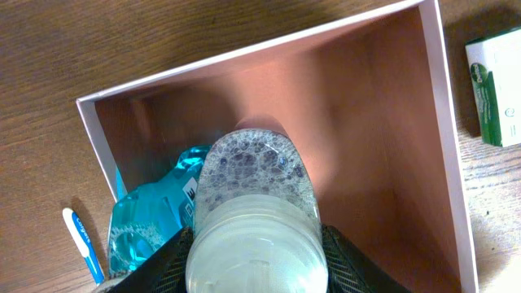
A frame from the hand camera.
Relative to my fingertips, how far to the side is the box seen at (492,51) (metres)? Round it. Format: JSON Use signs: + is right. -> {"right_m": 0.17}
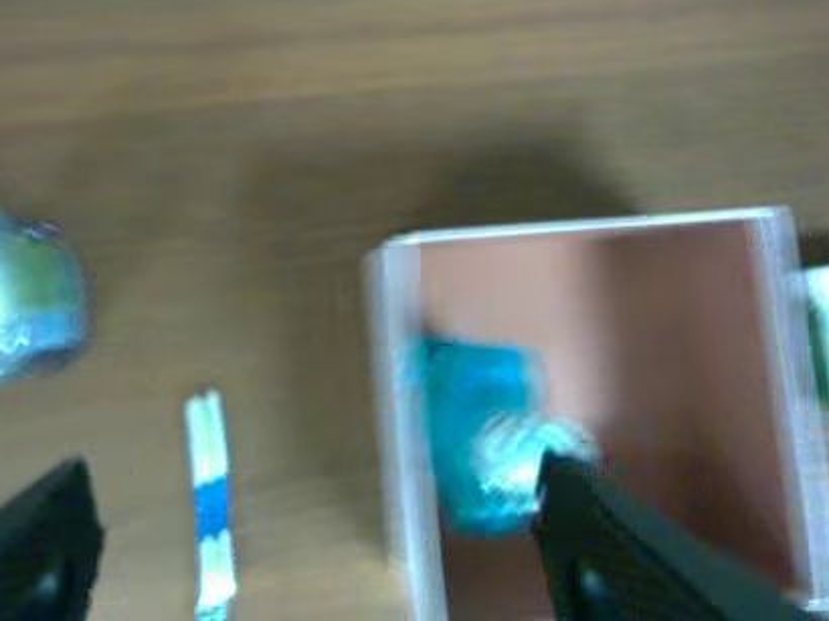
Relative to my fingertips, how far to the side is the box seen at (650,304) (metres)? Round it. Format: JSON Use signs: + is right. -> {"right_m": 0.20}
